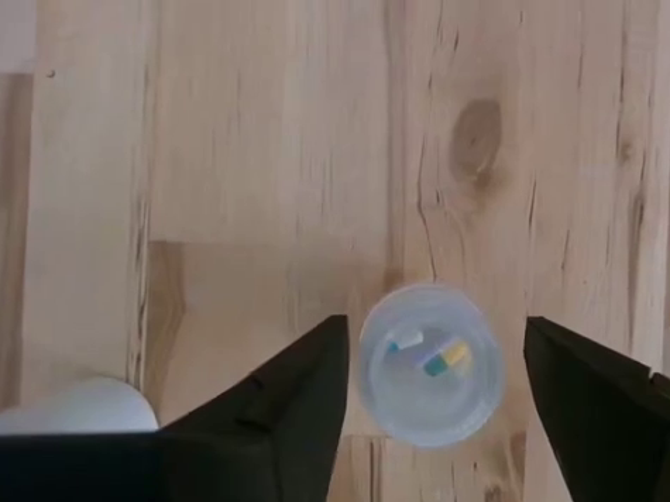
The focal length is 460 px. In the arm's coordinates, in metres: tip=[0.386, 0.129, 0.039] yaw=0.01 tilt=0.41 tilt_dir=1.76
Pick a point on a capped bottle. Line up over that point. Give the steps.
Capped bottle: pixel (62, 409)
Where the gripper would land: (443, 332)
Offset right in the image ≈ -0.109 m
Offset up in the image ≈ -0.026 m
Image right, in the arm's axes = (cos(yaw), sin(yaw)) = (cos(0.01), sin(0.01)) = (1.000, 0.010)
Image up, in the arm's axes = (-sin(yaw), cos(yaw)) = (-0.010, 1.000)
Move = offset right × image right + offset up × image up = -0.109 × (1.000, 0.010) + (-0.026) × (-0.010, 1.000) = (-0.109, -0.027) m
Target = tip + move = (0.386, 0.129) + (-0.109, -0.027) = (0.277, 0.102) m
Distance to move = √((-0.109)² + (-0.027)²) = 0.112 m
Lined up before moving (within 0.02 m)? 0.112 ≥ 0.02, so no
